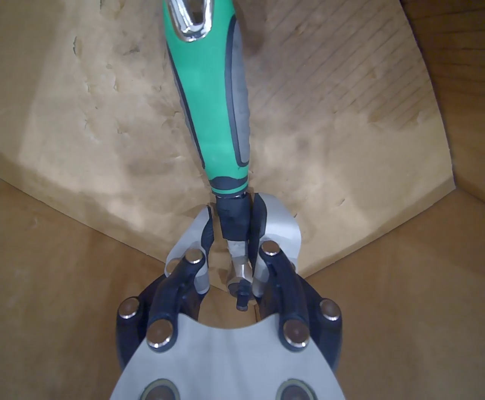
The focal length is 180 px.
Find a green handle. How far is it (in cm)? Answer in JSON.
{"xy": [207, 67], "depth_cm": 5.9}
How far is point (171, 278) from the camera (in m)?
0.077
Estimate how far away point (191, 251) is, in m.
0.089
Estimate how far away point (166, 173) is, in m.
0.115
